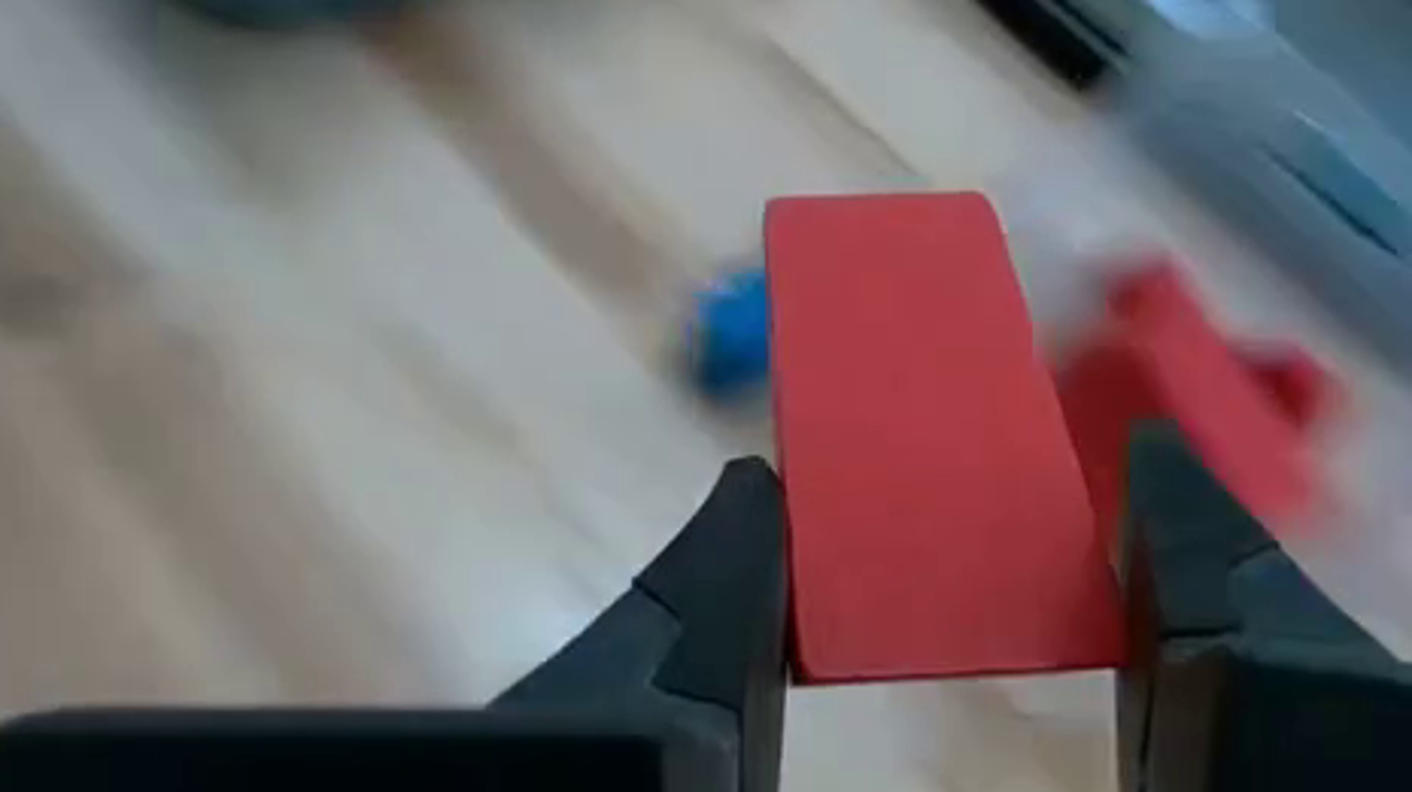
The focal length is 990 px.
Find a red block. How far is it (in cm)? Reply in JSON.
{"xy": [954, 581], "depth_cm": 8.8}
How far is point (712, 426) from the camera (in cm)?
28.7
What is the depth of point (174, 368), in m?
0.258
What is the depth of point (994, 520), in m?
0.093
